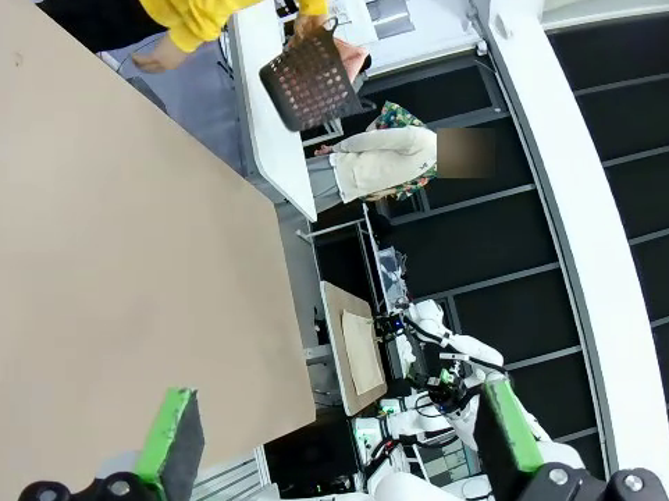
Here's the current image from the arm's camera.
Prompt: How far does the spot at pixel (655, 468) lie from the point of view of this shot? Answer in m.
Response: Roughly 3.35m.

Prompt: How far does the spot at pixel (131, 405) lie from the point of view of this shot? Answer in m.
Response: Roughly 0.55m.

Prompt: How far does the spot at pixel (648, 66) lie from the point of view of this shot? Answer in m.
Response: Roughly 3.97m.

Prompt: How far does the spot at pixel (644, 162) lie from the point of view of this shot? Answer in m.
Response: Roughly 3.86m.

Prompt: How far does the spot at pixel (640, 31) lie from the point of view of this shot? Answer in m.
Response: Roughly 4.05m.

